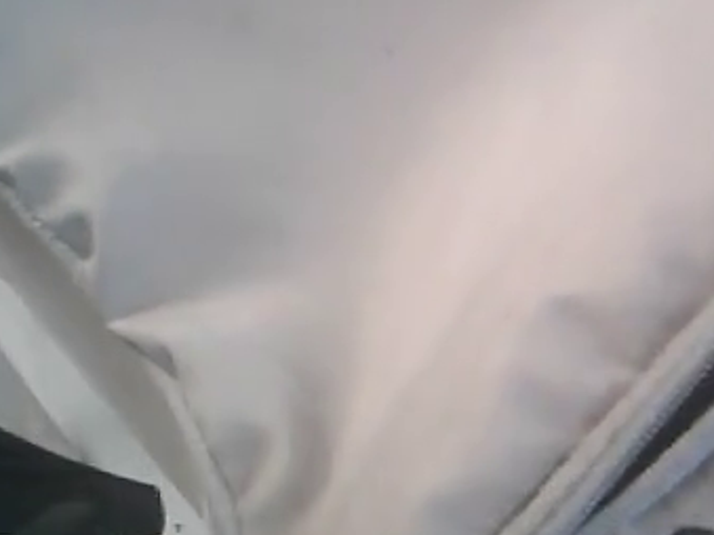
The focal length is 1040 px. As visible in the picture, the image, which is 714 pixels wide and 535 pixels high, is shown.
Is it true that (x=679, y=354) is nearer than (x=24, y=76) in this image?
Yes

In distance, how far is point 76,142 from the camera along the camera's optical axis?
29.8cm

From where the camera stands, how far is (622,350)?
178 millimetres

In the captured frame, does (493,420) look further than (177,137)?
No

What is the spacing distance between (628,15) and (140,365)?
154 millimetres

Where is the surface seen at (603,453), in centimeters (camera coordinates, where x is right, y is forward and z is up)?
(4.2, 17.5, -3.2)

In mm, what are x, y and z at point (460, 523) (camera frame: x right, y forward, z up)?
(19, 190, -48)

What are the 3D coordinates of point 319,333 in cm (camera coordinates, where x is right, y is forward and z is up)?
(-1.0, 26.5, -1.7)

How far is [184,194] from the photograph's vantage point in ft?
0.950

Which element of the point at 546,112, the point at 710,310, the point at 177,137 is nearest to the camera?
the point at 710,310

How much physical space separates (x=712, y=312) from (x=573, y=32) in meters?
0.100

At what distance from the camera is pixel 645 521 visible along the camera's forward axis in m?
0.182

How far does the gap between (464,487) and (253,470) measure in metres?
0.082

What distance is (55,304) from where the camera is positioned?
14.35 inches

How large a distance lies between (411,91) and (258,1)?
5.8 centimetres

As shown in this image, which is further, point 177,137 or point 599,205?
point 177,137

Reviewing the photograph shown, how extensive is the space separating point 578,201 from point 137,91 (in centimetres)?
14.9

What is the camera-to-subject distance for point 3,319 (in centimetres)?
45.0

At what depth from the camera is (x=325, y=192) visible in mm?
281

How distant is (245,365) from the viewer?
0.267 metres

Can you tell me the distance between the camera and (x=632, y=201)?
0.188 m

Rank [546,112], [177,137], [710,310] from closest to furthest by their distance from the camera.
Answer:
[710,310]
[546,112]
[177,137]
